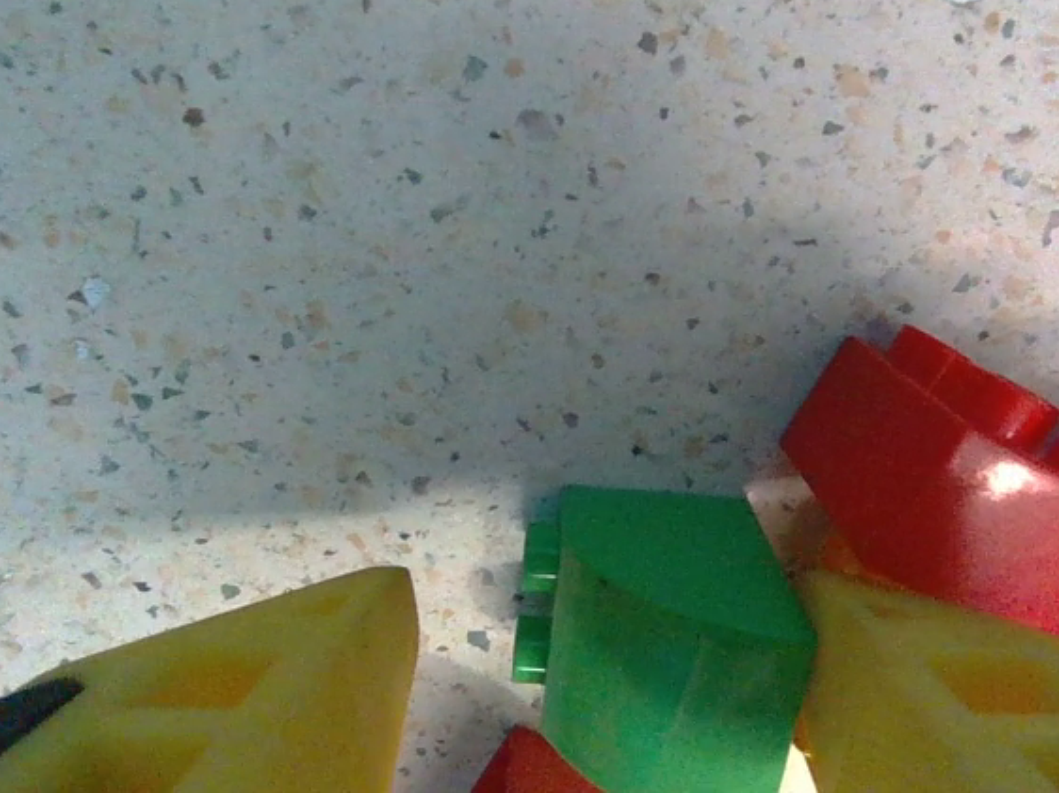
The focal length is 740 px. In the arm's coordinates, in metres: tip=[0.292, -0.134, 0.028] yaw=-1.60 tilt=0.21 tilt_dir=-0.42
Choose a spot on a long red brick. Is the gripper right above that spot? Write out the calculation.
Long red brick: pixel (969, 501)
Going straight down, the gripper lands at: (601, 609)
Gap right in the image ≈ 0.041 m
Gap up in the image ≈ 0.018 m
Image right, in the arm's axes = (cos(yaw), sin(yaw)) = (cos(-1.60), sin(-1.60)) = (-0.029, -1.000)
Image up, in the arm's axes = (-sin(yaw), cos(yaw)) = (1.000, -0.029)
Move = gap right × image right + gap up × image up = 0.041 × (-0.029, -1.000) + 0.018 × (1.000, -0.029) = (0.017, -0.042) m
Goal = tip + move = (0.292, -0.134) + (0.017, -0.042) = (0.309, -0.176) m
Distance to move = √(0.017² + (-0.042)²) = 0.045 m
Lined up (within 0.02 m)? 0.045 ≥ 0.02, so no
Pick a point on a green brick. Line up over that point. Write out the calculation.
Green brick: pixel (677, 624)
Going straight down, the gripper lands at: (601, 609)
Gap right in the image ≈ 0.008 m
Gap up in the image ≈ 0.004 m
Image right, in the arm's axes = (cos(yaw), sin(yaw)) = (cos(-1.60), sin(-1.60)) = (-0.029, -1.000)
Image up, in the arm's axes = (-sin(yaw), cos(yaw)) = (1.000, -0.029)
Move = gap right × image right + gap up × image up = 0.008 × (-0.029, -1.000) + 0.004 × (1.000, -0.029) = (0.004, -0.008) m
Goal = tip + move = (0.292, -0.134) + (0.004, -0.008) = (0.296, -0.142) m
Distance to move = √(0.004² + (-0.008)²) = 0.009 m
Lined up before the move (within 0.02 m)? 0.009 < 0.02, so yes
